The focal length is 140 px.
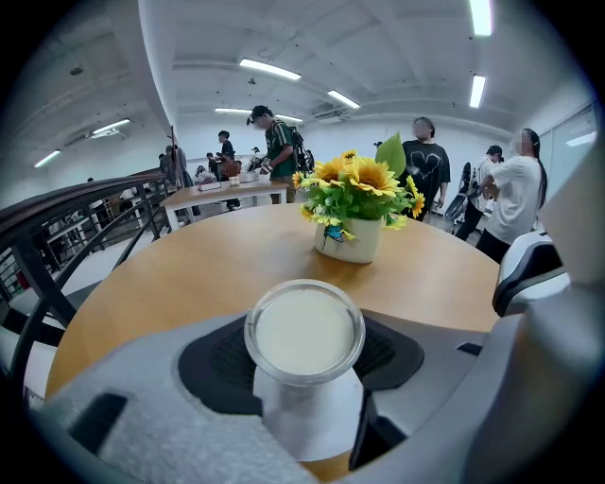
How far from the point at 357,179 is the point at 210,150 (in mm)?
6432

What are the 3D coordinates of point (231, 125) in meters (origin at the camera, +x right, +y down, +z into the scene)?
(-2.789, -4.448, 4.286)

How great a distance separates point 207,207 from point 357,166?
13.089 feet

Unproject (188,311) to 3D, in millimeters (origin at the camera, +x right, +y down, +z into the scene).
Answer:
(-144, 90, 139)

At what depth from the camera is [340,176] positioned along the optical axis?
17.4 cm

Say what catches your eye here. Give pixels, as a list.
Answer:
- clear glass cup [304, 338]
- white dish [321, 435]

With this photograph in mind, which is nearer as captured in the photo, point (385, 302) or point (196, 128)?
point (385, 302)

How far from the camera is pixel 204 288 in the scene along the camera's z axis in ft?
0.573

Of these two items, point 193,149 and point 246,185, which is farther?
point 193,149

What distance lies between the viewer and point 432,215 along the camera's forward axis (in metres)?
3.346

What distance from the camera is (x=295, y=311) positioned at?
7.5 cm

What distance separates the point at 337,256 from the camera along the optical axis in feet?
0.793

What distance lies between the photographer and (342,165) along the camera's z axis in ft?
0.639

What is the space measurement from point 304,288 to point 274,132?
5.357 ft

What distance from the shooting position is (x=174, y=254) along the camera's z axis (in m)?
0.240

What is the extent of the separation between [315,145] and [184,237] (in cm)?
682.1

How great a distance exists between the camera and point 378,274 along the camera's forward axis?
8.30 inches

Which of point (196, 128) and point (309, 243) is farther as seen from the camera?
point (196, 128)
